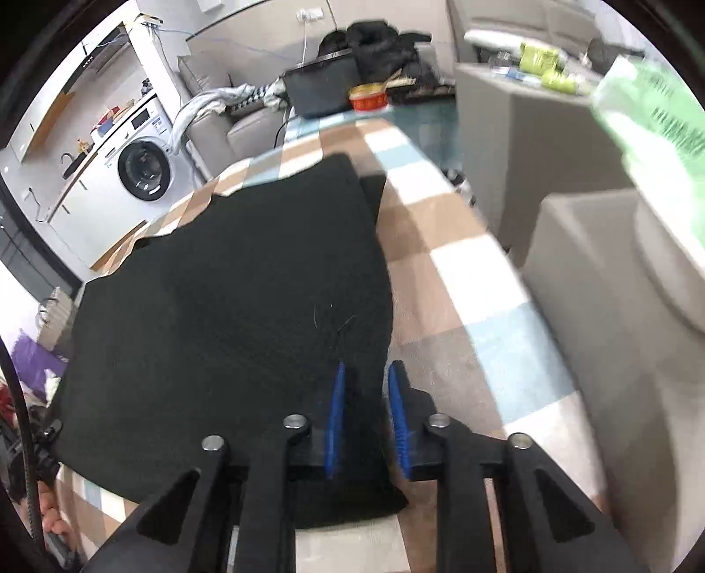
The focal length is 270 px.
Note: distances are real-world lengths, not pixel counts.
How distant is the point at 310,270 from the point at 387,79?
895mm

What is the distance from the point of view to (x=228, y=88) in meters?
0.990

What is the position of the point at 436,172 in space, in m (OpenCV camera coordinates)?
(0.071, -0.128, 0.237)

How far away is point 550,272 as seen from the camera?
13.9 centimetres

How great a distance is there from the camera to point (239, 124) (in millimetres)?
1096

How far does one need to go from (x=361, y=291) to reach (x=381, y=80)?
0.938 m

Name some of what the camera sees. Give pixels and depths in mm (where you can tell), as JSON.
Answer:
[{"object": "grey seat", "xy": [595, 309], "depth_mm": 101}, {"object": "checked cloth", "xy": [463, 287], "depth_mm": 163}, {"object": "washing machine", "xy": [143, 170]}, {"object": "dark case", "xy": [322, 91], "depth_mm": 628}, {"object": "red bowl", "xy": [369, 98], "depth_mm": 593}]

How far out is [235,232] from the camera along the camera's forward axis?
0.724 feet

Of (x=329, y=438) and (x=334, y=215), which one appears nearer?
(x=329, y=438)

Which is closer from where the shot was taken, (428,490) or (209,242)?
(428,490)

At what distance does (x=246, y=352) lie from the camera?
0.151 m

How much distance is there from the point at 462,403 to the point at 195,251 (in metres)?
0.250

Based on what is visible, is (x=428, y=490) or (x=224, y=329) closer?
(x=428, y=490)

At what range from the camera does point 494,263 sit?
0.544 ft

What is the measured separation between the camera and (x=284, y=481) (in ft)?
0.173

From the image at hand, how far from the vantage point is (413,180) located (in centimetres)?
23.7

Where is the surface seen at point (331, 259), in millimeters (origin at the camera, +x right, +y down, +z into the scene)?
(-22, -29, 179)

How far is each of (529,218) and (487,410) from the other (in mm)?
474
